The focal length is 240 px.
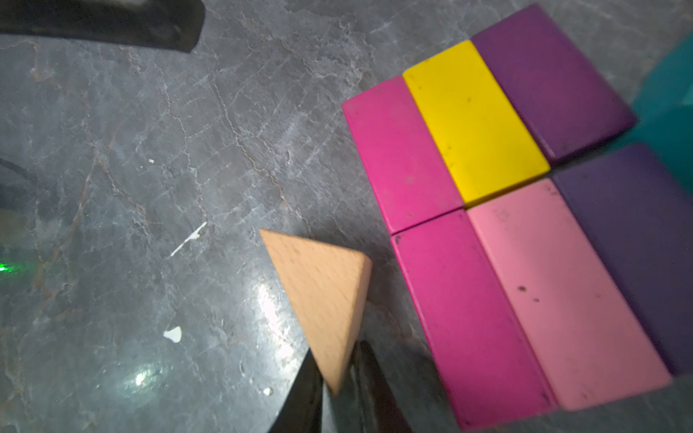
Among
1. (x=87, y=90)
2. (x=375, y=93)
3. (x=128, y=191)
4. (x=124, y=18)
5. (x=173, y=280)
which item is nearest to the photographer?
(x=124, y=18)

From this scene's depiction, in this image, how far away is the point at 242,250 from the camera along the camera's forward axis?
0.12 meters

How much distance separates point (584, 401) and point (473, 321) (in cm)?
3.3

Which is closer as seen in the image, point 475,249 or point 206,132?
point 475,249

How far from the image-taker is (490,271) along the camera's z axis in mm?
82

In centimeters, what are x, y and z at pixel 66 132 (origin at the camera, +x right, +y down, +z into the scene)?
(-19.9, -5.6, 17.7)

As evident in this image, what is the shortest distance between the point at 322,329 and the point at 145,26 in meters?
0.10

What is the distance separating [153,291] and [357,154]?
0.13 metres

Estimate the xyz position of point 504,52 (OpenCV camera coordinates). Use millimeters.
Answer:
(67, -61, 97)

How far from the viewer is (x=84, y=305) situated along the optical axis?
5.42 inches

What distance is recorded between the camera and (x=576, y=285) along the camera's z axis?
2.98 inches

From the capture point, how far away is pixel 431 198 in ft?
0.30

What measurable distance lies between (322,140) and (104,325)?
0.15 m

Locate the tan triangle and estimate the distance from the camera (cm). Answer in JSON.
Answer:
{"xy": [318, 293], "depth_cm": 7.8}

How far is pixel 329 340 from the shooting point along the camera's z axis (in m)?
0.07

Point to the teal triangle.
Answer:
(672, 123)

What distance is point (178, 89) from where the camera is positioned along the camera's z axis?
0.521ft

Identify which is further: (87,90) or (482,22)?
(87,90)

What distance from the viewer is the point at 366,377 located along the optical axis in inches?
2.95
